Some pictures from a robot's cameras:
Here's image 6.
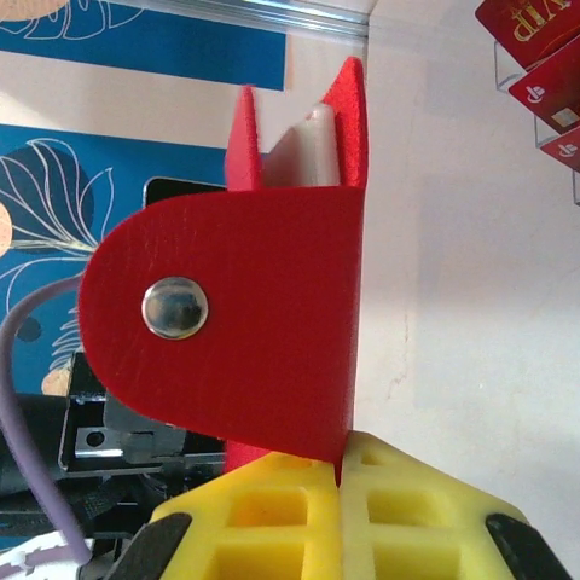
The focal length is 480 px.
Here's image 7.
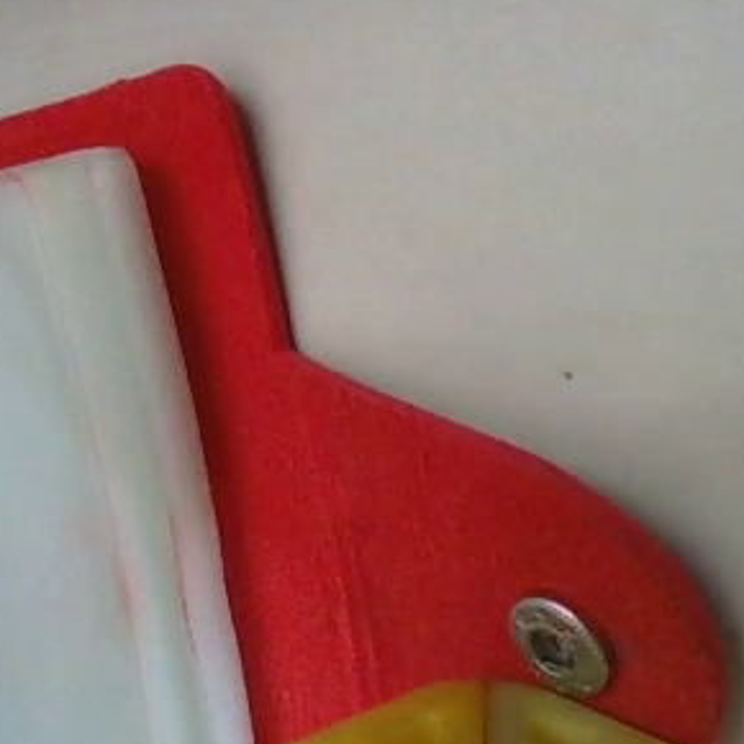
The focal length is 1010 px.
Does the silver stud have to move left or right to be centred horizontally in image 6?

Right

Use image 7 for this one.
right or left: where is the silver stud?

Right

